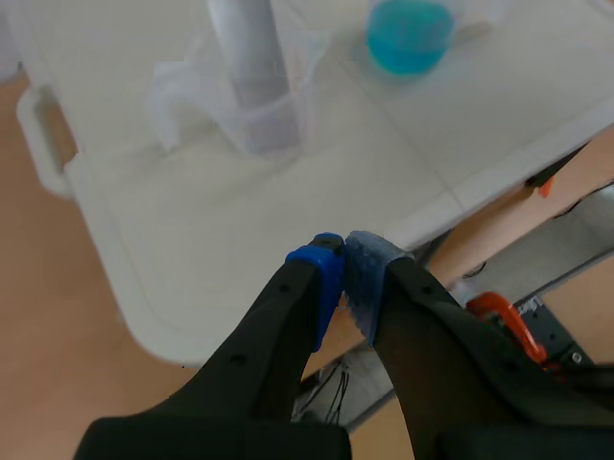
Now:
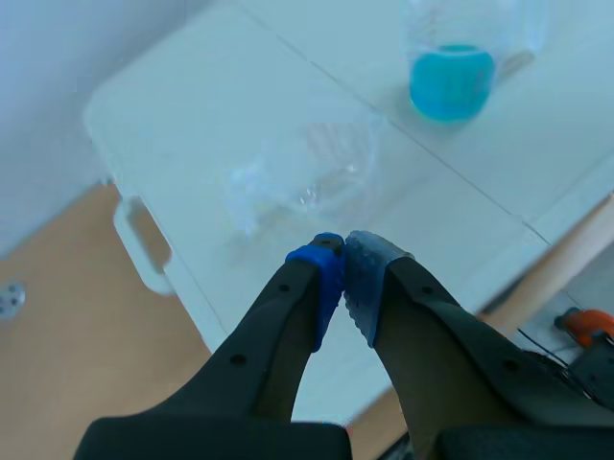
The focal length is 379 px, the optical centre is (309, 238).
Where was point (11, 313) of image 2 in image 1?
out of view
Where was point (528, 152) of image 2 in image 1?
[467, 121]
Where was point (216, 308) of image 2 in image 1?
[117, 218]
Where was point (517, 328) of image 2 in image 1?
hidden
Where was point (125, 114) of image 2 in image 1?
out of view
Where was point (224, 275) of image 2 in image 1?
[133, 186]
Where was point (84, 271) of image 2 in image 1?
out of view
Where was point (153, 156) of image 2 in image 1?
[76, 45]
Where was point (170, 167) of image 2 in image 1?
[95, 61]
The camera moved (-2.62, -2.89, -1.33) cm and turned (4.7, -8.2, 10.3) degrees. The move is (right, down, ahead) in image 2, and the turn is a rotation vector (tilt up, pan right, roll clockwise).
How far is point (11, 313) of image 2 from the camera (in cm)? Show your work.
In image 1: out of view, so can't triangulate
Estimated depth ≈ 69.6 cm
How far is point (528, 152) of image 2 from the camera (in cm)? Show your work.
In image 1: (467, 121)
Lens distortion: small
Corrected for the turn = (467, 121) rotated by (-4.7, 8.2, -10.3) degrees = (507, 115)
Parallax in y = 115 - 152 = -37 px
Pixels from centre = 115 - 238 = -123 px
Depth = (focal length * move down - pixels from centre * move ahead) / parallax = (379 * (-2.89) - (-123) * (-1.33)) / (-37) = (-1095.31 - 163.59) / (-37) = -1258.9 / (-37) = 34.0 cm
